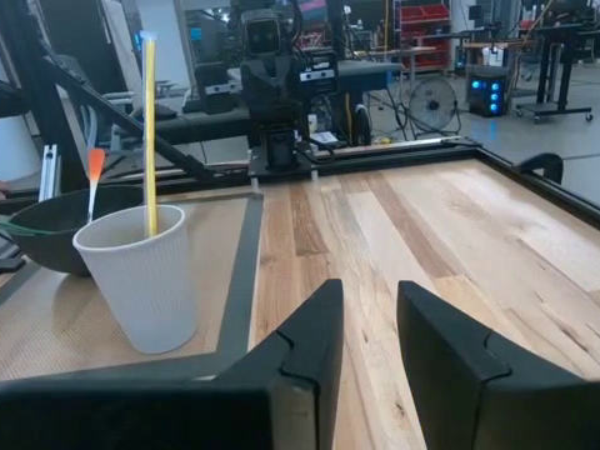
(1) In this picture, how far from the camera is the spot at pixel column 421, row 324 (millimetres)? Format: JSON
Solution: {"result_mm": 81}
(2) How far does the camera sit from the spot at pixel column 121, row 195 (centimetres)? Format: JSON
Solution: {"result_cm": 55.0}
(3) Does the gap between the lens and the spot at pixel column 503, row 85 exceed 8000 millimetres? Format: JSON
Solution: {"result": false}
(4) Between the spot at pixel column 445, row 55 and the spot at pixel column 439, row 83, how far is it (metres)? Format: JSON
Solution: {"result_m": 1.199}
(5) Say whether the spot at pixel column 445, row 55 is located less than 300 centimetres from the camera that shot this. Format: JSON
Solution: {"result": false}
